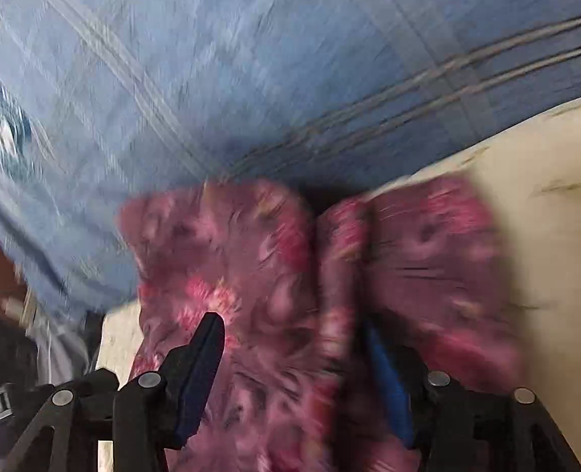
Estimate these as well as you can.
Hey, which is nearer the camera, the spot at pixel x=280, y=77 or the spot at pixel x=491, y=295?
The spot at pixel x=491, y=295, I think.
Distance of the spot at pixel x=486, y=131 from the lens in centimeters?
14.0 cm.
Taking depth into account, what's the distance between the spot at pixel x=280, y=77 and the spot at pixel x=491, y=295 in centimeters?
My estimate is 14.7 cm.
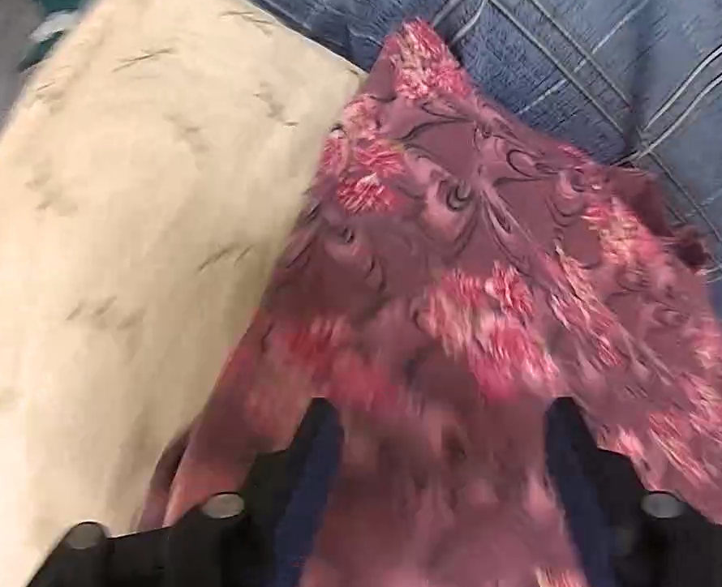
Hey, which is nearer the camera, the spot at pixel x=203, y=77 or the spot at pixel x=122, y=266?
The spot at pixel x=122, y=266, I think.
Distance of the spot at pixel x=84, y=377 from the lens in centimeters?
12.9 cm.
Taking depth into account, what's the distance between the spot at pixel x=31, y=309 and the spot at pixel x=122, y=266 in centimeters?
My estimate is 3.3 cm.
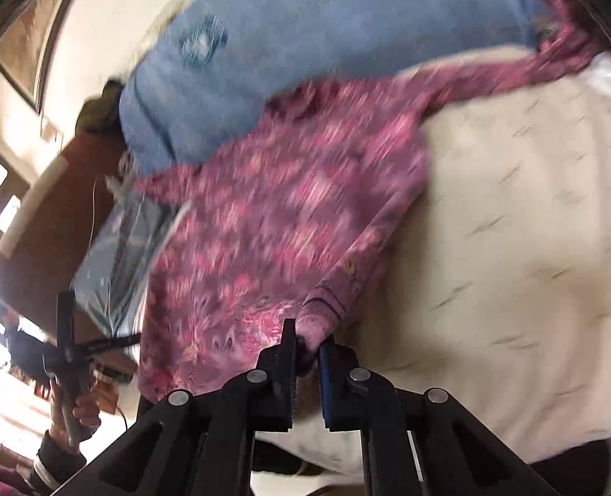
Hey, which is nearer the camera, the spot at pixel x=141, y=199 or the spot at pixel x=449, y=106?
The spot at pixel x=449, y=106, I think.
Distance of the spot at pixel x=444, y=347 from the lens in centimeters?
10.7 cm.
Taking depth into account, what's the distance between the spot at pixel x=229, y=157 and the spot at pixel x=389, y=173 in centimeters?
My estimate is 37.6 cm.
